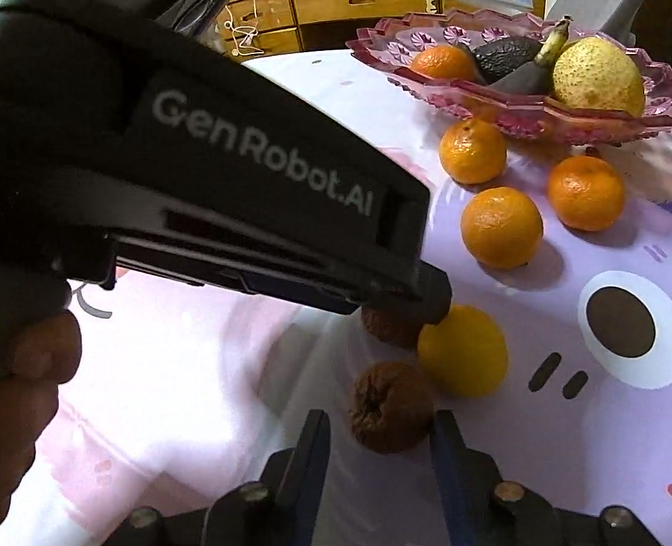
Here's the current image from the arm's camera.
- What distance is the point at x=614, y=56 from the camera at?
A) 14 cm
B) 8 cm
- A)
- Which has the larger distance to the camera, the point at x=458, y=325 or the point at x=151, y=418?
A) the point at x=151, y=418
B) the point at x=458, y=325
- A)
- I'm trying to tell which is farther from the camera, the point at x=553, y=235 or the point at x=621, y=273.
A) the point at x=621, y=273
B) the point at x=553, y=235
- B)
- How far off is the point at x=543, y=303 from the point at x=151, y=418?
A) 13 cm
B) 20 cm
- B)
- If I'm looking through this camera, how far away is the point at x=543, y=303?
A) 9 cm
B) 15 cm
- B)
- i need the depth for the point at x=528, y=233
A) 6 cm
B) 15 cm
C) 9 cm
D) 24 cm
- B)
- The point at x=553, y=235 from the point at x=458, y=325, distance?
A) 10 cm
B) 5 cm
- A)
